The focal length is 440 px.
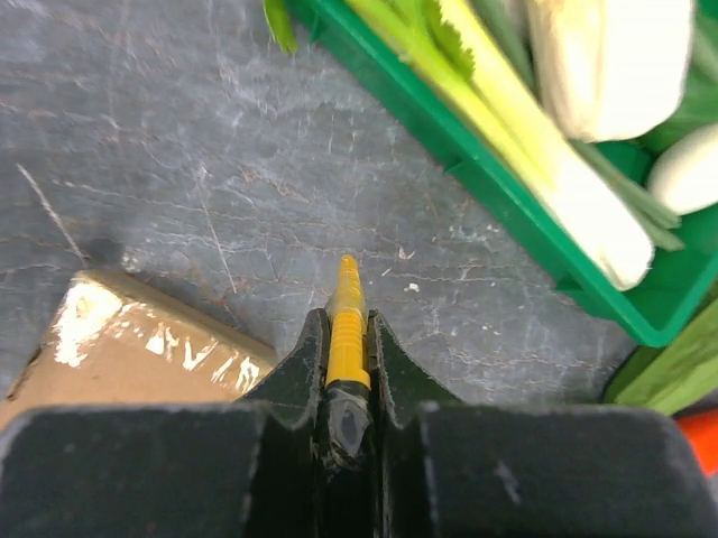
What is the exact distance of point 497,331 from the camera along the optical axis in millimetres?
330

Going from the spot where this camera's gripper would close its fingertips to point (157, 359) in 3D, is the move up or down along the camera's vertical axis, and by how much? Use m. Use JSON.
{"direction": "down", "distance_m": 0.026}

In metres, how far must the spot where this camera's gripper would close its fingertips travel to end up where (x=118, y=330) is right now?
0.129

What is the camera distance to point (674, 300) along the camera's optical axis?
0.984 feet

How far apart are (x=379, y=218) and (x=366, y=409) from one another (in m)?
0.232

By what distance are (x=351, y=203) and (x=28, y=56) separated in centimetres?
21.1

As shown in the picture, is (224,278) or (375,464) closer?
(375,464)

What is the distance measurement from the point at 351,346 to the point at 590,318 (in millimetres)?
310

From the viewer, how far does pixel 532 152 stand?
10.20 inches

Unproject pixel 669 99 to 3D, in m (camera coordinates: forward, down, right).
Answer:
(0.246, -0.097, 0.177)

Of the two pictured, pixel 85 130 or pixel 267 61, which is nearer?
pixel 85 130

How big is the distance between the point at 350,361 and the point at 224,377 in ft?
0.475

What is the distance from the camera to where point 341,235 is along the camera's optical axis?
301 millimetres

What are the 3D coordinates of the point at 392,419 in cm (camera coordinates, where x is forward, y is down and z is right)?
(6.3, 2.2, 0.5)

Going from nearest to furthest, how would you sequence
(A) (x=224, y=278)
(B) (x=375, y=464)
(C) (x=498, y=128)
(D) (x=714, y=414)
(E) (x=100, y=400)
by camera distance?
1. (B) (x=375, y=464)
2. (E) (x=100, y=400)
3. (C) (x=498, y=128)
4. (A) (x=224, y=278)
5. (D) (x=714, y=414)

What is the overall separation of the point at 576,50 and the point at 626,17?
0.026m

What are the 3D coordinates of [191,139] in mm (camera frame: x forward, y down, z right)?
(277, -83, -105)

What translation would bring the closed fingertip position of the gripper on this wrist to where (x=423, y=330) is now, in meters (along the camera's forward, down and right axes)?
(0.165, 0.025, 0.050)

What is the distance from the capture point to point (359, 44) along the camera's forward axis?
0.241 meters

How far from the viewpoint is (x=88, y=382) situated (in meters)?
0.207

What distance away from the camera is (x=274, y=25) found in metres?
0.258

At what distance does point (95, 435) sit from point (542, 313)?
0.348m

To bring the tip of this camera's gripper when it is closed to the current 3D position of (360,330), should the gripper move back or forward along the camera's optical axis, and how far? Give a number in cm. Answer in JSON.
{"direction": "back", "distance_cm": 3.1}

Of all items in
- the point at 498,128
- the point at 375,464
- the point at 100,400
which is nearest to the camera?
the point at 375,464

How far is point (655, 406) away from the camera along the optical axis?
0.318 metres

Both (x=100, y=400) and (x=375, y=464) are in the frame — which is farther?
(x=100, y=400)

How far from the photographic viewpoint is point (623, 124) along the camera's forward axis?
0.251m
